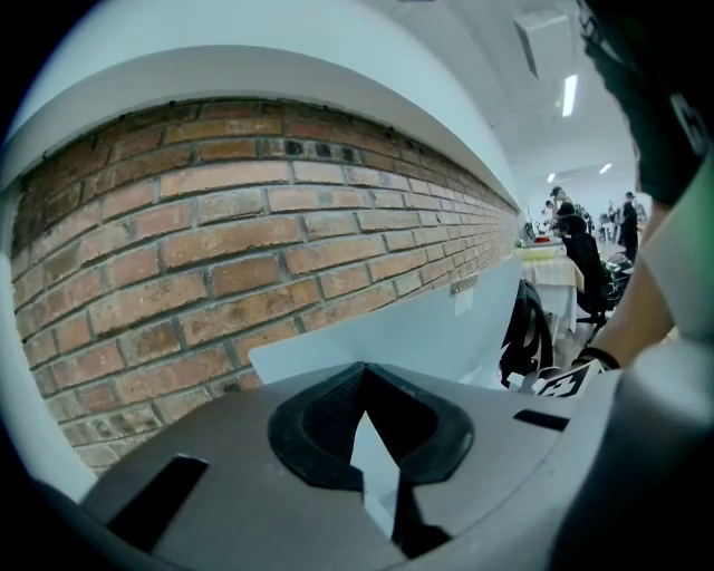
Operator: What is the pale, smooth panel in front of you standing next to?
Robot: A brick wall
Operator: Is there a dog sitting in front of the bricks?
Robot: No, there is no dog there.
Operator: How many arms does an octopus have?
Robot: Eight arms
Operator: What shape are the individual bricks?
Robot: Rectangular
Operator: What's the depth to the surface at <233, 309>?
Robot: 22.2 centimeters
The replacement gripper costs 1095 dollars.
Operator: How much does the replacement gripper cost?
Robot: The replacement gripper costs 1095 dollars.
